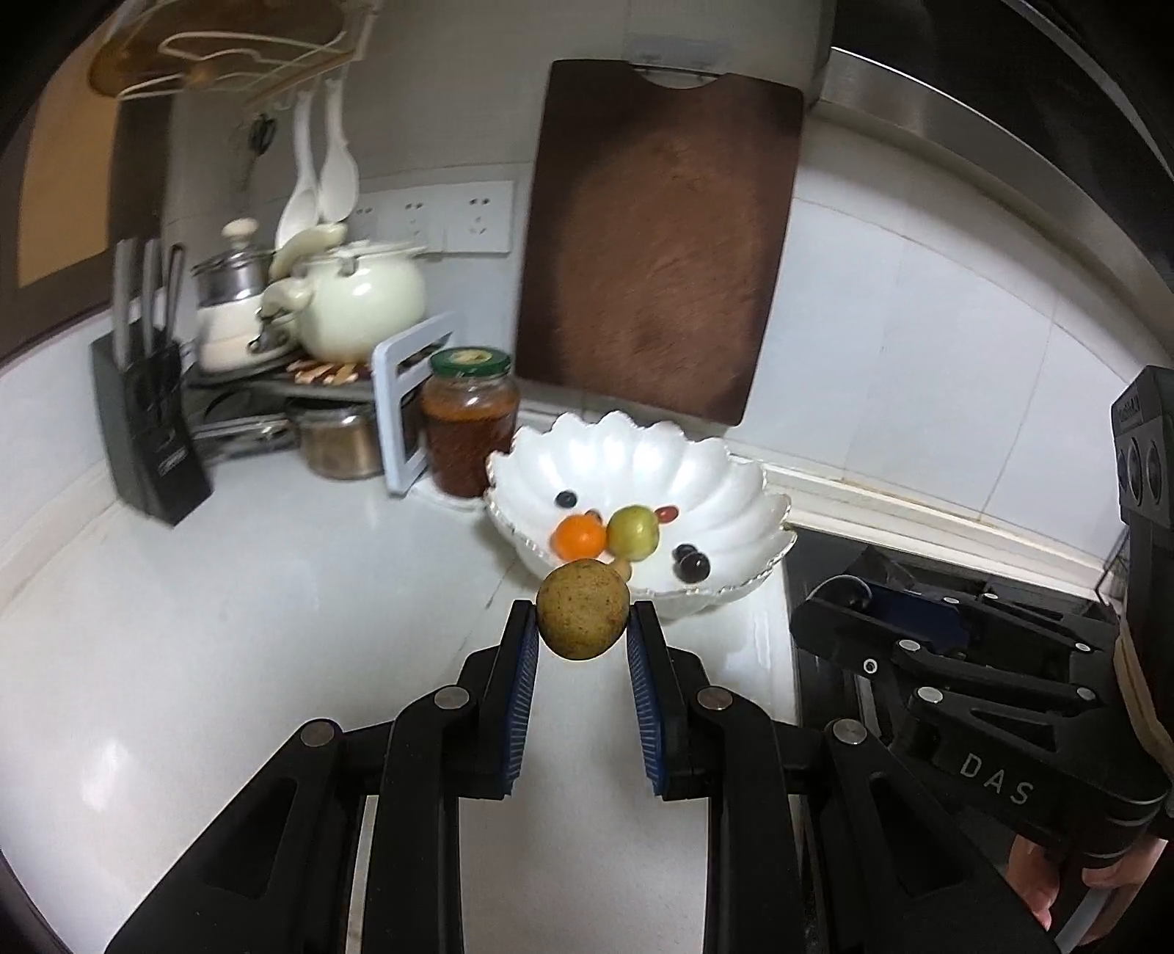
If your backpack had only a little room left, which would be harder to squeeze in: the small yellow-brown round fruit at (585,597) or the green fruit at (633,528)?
the green fruit
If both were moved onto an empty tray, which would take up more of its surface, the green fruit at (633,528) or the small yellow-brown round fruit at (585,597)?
the green fruit
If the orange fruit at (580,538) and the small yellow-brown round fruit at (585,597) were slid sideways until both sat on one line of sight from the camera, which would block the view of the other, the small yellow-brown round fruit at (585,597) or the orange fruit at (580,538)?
the small yellow-brown round fruit
